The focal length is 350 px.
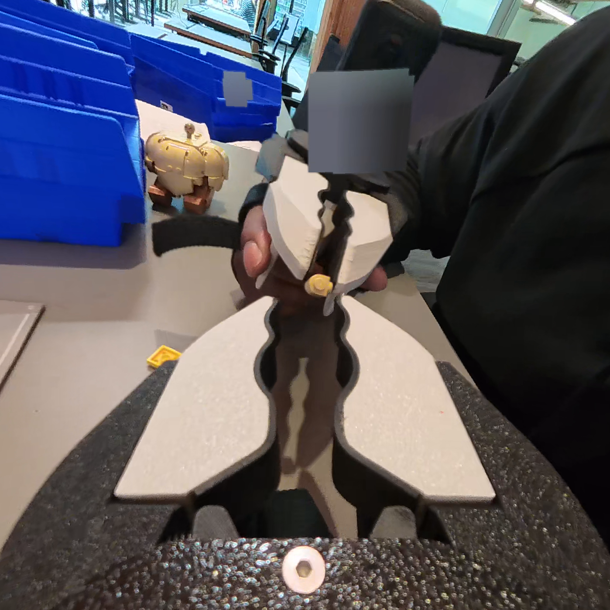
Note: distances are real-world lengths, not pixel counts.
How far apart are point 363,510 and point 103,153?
0.888ft

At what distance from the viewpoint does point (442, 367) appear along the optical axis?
91mm

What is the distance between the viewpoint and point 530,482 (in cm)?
6.2

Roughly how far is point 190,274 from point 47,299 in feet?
0.331

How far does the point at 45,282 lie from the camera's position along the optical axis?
0.808 feet

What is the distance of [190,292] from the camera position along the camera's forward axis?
28.2cm

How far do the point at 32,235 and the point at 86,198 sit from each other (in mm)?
53

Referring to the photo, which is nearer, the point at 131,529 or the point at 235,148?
the point at 131,529

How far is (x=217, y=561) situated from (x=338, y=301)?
86 mm

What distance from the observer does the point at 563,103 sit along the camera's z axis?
0.857 ft

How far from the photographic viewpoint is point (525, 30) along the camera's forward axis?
408.1cm

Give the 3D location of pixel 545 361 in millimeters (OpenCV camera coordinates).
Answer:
(166, 41, 239)

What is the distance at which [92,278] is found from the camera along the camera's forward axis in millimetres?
263

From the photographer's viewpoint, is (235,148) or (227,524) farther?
(235,148)

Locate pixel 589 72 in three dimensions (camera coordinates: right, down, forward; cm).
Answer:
(19.6, -15.8, 25.4)

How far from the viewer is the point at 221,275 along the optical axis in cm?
31.1

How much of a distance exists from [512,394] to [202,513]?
0.883ft

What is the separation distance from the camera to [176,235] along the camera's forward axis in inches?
7.79

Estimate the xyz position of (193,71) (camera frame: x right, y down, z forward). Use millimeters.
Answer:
(-218, -447, 724)

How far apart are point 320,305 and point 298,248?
16.9 cm
